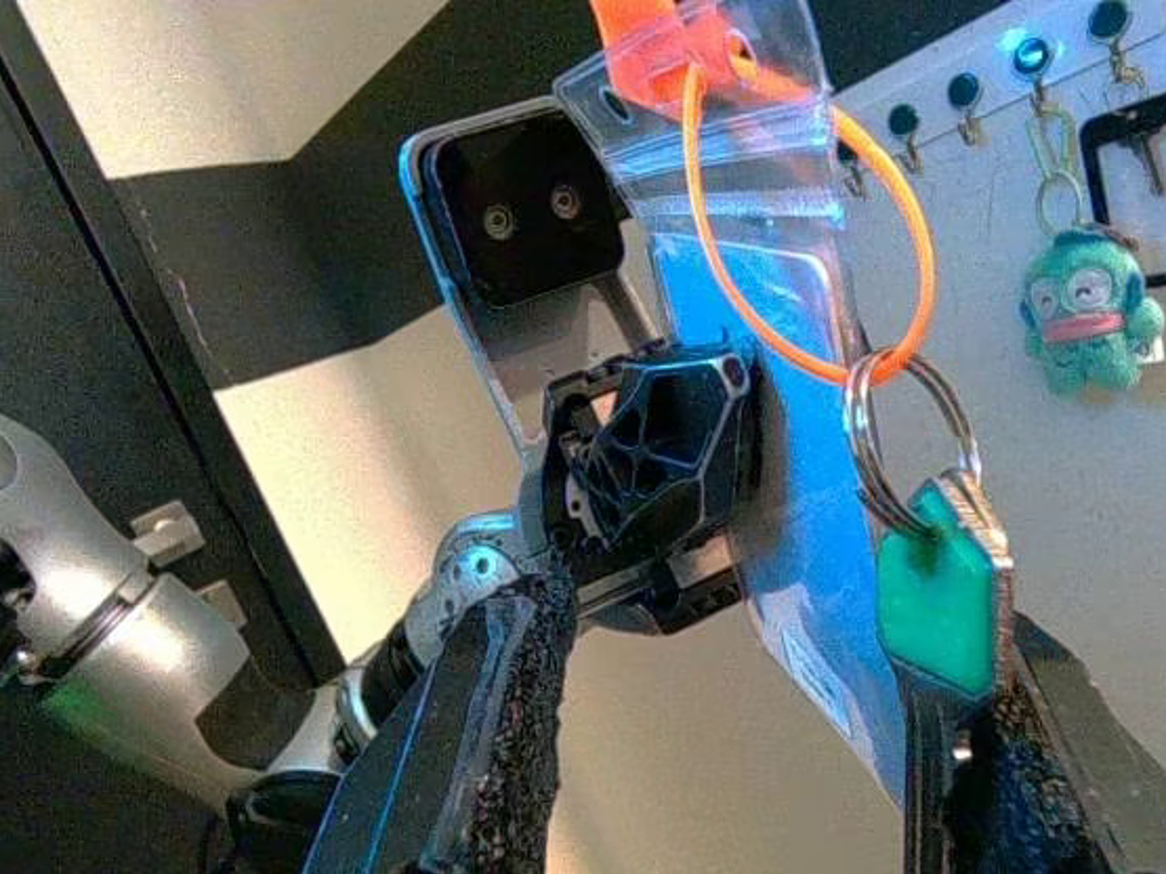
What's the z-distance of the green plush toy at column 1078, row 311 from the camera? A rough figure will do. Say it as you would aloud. nineteen inches
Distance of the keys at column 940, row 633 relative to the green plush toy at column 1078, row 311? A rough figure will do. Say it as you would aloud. eighteen inches
